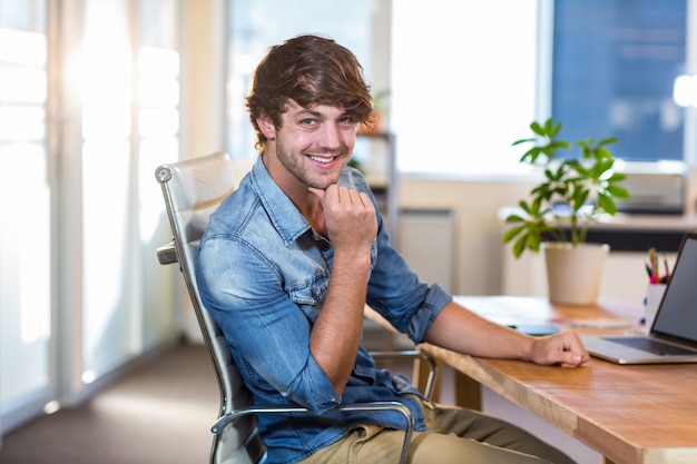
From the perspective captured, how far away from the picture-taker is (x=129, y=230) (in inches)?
200

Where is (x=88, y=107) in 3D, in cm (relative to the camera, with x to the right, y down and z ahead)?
(-111, -53, 451)

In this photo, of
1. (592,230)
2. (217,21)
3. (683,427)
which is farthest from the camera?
(217,21)

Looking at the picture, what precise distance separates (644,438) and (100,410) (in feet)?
10.7

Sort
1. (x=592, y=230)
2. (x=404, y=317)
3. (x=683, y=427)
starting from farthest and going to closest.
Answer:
(x=592, y=230) → (x=404, y=317) → (x=683, y=427)

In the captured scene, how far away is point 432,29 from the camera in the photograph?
19.5 ft

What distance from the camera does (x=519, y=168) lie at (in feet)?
19.6

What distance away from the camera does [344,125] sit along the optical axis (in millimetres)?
1959

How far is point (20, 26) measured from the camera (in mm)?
3900

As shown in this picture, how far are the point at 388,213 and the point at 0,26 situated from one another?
7.67 feet

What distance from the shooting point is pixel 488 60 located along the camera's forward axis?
5.93m

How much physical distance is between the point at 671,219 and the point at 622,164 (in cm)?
98

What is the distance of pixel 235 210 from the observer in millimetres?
1872

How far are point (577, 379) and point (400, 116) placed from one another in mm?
4269

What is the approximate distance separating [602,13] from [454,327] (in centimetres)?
421

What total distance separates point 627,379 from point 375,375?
497mm

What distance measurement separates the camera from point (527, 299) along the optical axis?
114 inches

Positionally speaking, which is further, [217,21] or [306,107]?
[217,21]

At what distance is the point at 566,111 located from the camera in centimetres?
600

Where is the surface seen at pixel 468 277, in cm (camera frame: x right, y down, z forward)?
(67, 25, 589)

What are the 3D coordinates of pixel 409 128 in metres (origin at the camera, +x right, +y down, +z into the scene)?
(0.35, -0.59, 6.03)

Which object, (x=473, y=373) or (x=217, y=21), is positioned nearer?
(x=473, y=373)

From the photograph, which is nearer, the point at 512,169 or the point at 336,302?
the point at 336,302
